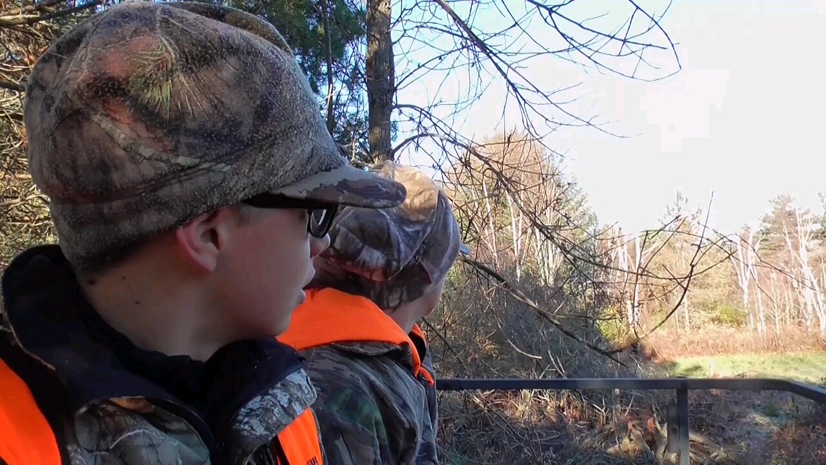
Judging from the image, how far is the boy wearing camouflage cap located at (378,326) from the camouflage jacket located at (366,382)? Give it in centimeters. Return JSON.
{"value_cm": 9.0}
Judging from the image, how far is the cap brim located at (348,188) from the camouflage baseball cap located at (392,244)? Give it in centimeters. Return JSON.
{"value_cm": 39.2}
Judging from the image, how far is the black eyeglasses located at (310,206) from the surface at (93,272)? Give it in centimeters. Return JSON.
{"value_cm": 24.4}
Judging from the image, how far is the surface at (254,235) from the surface at (184,189)? Give it in centimeters. Return JSON.
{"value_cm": 10.0}
please estimate depth for the cap brim located at (348,188)
Give it in centimeters. Return JSON.
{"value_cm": 120.4}
How far off is the boy wearing camouflage cap located at (378,326) from whoever took this picture? Give it in centimeters. Return JSON.
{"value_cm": 152.7}
Which one is closer up, the camouflage jacket located at (366,382) or the black eyeglasses? Return JSON.
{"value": "black eyeglasses"}
